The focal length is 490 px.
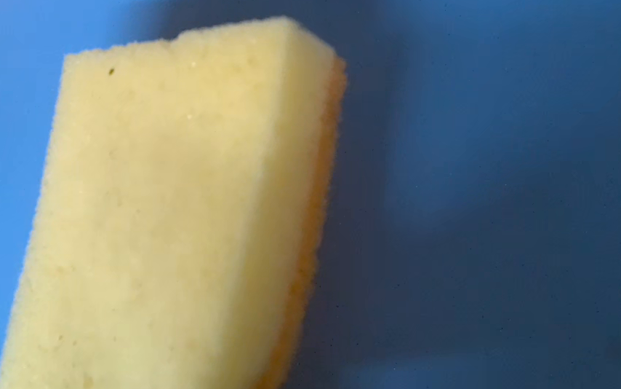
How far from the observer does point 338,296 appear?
0.352 feet

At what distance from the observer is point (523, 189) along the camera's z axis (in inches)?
4.07

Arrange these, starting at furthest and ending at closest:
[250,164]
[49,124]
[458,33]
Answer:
[49,124] > [458,33] > [250,164]

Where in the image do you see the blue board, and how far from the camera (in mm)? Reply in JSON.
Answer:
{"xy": [560, 172], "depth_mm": 103}

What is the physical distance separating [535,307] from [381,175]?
3.4cm

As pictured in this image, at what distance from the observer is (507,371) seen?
9.8 centimetres

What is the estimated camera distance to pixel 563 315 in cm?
9.8

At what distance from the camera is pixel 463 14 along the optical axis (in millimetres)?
113

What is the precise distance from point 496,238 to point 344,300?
3.0 centimetres

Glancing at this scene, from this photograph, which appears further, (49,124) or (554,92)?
(49,124)

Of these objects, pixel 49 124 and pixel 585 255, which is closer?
pixel 585 255

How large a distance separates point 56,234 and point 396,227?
77 mm

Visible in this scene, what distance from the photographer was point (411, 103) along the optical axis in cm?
11.2

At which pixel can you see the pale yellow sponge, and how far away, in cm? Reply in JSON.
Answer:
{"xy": [165, 232], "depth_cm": 9.7}

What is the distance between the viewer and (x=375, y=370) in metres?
0.103

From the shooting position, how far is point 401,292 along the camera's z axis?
0.105 meters

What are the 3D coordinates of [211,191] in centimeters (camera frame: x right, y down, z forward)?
(-2.0, 0.0, 9.5)

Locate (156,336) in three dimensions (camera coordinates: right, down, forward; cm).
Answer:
(-2.9, 2.5, 9.2)

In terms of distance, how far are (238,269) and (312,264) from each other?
0.022 m
